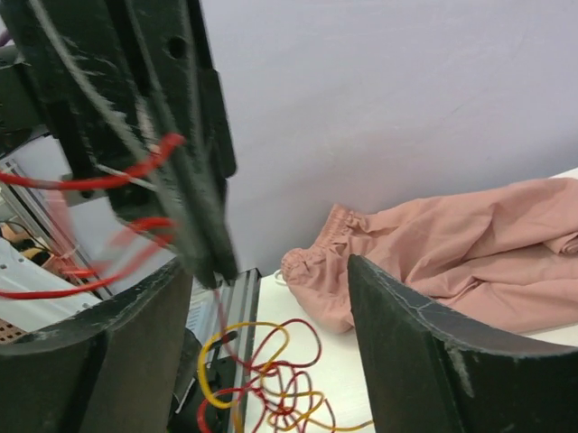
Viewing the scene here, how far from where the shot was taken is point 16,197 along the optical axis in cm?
63.4

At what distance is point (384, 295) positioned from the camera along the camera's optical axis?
10.3cm

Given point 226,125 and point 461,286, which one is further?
point 461,286

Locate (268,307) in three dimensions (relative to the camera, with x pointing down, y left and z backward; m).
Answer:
(0.144, 0.033, -0.617)

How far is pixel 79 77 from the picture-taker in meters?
0.12

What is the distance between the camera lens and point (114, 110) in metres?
0.12

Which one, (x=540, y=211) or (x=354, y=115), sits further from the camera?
(x=354, y=115)

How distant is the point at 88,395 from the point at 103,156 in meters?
0.11

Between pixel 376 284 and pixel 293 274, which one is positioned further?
pixel 293 274

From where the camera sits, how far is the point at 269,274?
0.74m

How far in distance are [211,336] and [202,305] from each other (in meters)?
0.09

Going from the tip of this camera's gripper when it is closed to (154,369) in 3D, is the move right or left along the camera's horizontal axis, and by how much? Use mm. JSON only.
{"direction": "left", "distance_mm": 27}

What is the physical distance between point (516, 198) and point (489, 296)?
5.16 inches

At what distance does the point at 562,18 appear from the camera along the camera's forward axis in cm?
54.1

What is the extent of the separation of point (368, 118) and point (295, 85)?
122 millimetres

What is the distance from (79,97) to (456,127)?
23.01 inches

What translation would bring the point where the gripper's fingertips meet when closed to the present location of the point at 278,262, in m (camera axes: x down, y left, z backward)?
(0.068, 0.012, -0.579)

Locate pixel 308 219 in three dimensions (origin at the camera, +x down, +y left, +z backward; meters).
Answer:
(0.006, -0.033, -0.688)

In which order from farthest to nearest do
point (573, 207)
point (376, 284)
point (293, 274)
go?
1. point (293, 274)
2. point (573, 207)
3. point (376, 284)

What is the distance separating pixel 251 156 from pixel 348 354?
33.8 centimetres

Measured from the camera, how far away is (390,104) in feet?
1.95

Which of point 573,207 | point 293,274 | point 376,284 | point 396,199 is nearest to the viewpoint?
point 376,284

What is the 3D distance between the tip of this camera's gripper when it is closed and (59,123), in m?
0.10

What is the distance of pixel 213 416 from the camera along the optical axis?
44.3 cm

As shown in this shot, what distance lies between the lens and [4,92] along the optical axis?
0.22 meters

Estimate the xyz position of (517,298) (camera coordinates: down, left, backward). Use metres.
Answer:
(0.086, -0.239, -0.418)

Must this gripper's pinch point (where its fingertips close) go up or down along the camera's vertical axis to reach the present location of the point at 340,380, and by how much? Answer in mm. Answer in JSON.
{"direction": "down", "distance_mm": 170}
